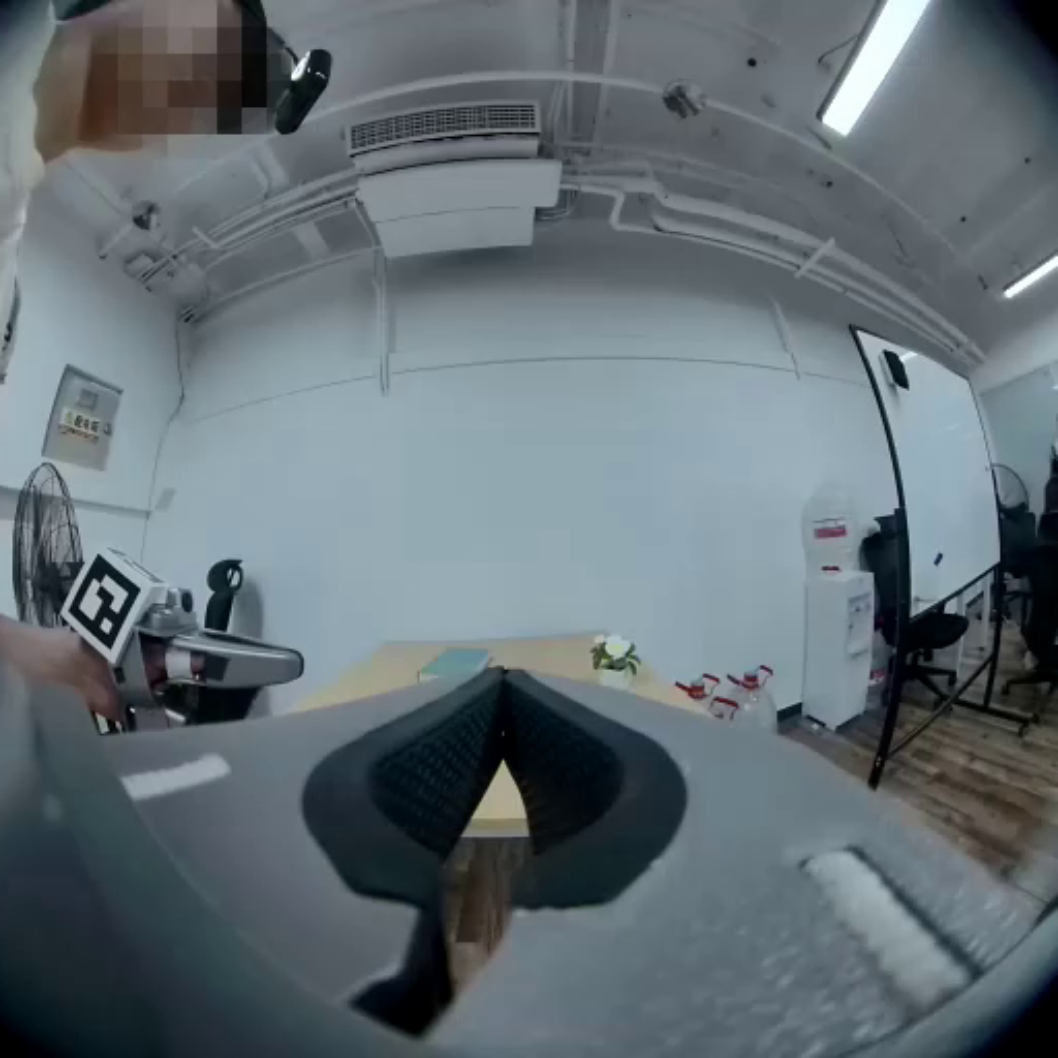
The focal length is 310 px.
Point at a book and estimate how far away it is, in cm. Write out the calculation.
Pixel: (455, 662)
Endpoints: (423, 667), (489, 660)
Apparent size = √((489 − 423)² + (667 − 660)²) = 66 px
True size ≈ 20.5 cm
Depth = focal length × true size / apparent size = 310 × 20.5 / 66 = 96.3 cm
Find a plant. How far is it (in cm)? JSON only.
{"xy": [612, 651], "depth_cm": 70.2}
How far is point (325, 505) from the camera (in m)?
1.449
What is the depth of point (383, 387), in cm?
149.2
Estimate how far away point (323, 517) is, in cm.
144.3
